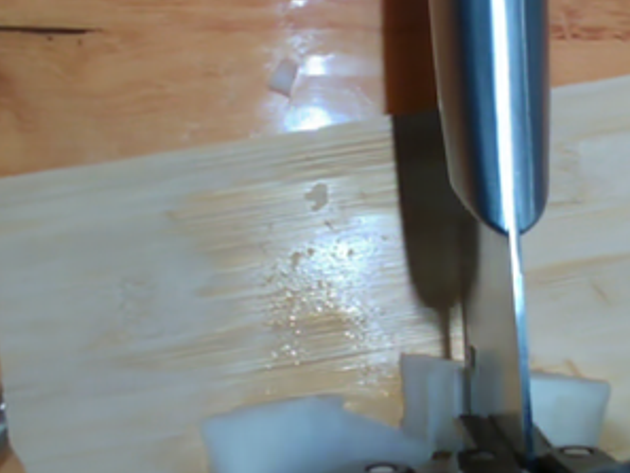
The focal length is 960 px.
Estimate the real-world distance between pixel (247, 225) and pixel (414, 329). I need it in centimeters. A rough figure will do. Tell me briefly. A string stretched from pixel (247, 225) to pixel (414, 329) would measure 6 cm.
depth of pixel (11, 446)
I need it in centimeters. A rough figure will do. Tell me briefly. The camera sees pixel (11, 446) at a depth of 30 cm.
What's the distance to pixel (624, 291) from the camera position? I need it in centimeters. A rough figure will do. Tell me briefly. The camera is separated from pixel (624, 291) by 29 cm.
what is distance of pixel (571, 39) to the camera
I need it in centimeters. A rough figure will do. Tell me briefly. Pixel (571, 39) has a depth from the camera of 31 cm.
Work out how far pixel (160, 384) is from the camera's viewpoint. I need it in centimeters. A rough figure will do. Tell me briefly. From the lens, pixel (160, 384) is about 29 cm away.
How far are pixel (11, 446) and pixel (571, 39) from each other? I need it in centimeters. A rough figure will do. Tell me briefly. The estimated distance from pixel (571, 39) to pixel (11, 446) is 22 cm.
please estimate depth for pixel (414, 329)
I need it in centimeters. A rough figure will do. Tell me briefly. The distance from the camera to pixel (414, 329) is 29 cm.
